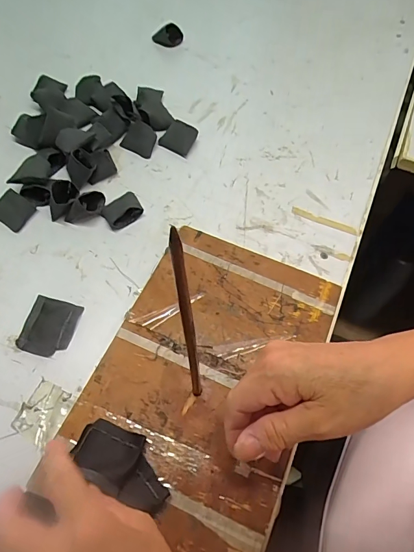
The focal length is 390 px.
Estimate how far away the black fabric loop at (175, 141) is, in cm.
47.9
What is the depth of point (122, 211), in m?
0.420
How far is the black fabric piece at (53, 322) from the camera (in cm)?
36.8
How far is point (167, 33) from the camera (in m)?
0.566
